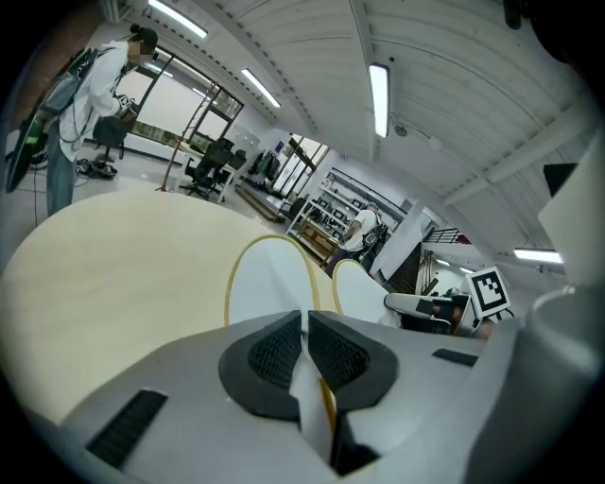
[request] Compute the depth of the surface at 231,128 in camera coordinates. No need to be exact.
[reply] 3.5 m
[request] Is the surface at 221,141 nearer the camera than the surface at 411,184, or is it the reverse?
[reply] the surface at 221,141
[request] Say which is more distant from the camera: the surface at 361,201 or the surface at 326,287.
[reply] the surface at 361,201
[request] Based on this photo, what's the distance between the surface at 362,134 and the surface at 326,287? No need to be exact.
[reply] 3.4 m
